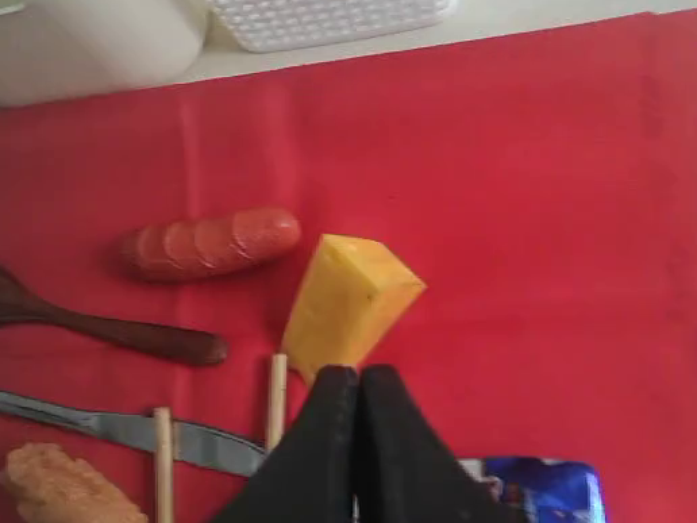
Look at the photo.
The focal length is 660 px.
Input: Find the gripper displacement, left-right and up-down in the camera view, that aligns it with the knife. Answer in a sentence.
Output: Shift it 61 mm left and 123 mm down.
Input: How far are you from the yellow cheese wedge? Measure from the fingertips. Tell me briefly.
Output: approx 147 mm
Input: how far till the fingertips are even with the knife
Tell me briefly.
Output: Around 144 mm forward.
